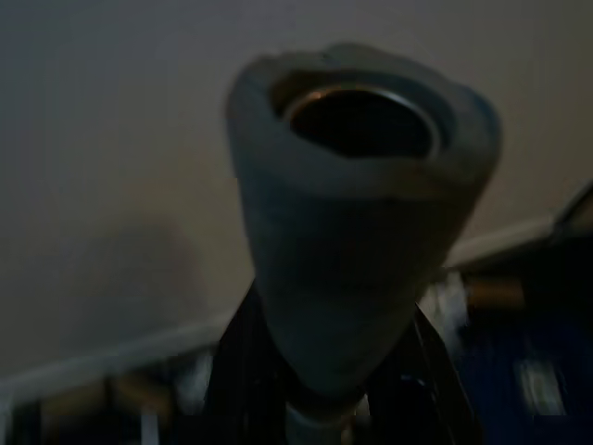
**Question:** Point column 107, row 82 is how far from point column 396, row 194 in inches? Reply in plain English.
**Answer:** A string stretched from point column 396, row 194 to point column 107, row 82 would measure 11.0 in.

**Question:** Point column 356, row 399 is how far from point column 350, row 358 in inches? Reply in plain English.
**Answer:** A string stretched from point column 350, row 358 to point column 356, row 399 would measure 0.8 in.

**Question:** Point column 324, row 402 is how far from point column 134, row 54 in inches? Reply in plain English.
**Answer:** A string stretched from point column 134, row 54 to point column 324, row 402 would measure 10.4 in.

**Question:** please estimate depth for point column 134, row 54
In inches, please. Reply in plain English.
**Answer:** In this image, the depth of point column 134, row 54 is roughly 10.1 in.

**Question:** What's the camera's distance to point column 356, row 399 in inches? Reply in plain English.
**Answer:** The depth of point column 356, row 399 is 3.1 in.

